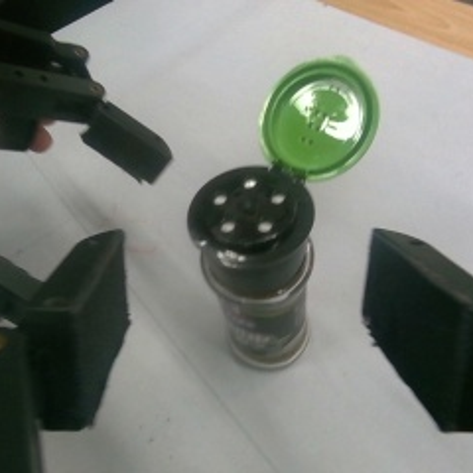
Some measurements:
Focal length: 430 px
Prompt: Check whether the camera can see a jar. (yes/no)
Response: Yes

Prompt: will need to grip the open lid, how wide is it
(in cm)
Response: Roughly 3.8cm

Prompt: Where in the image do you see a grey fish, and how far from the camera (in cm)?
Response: This photo doesn't show any grey fish.

